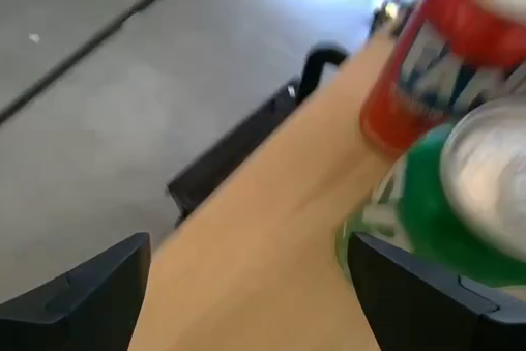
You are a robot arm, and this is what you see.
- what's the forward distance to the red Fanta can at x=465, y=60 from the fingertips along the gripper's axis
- 6.2 cm from the fingertips.
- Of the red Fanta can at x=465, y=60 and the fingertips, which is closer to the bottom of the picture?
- The fingertips are closer to the bottom edge than the red Fanta can at x=465, y=60.
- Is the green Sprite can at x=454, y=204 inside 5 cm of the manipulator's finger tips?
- No
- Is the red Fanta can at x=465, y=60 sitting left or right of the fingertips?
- right
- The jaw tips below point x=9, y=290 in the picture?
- No.
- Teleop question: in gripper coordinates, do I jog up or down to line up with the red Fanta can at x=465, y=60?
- It's up.
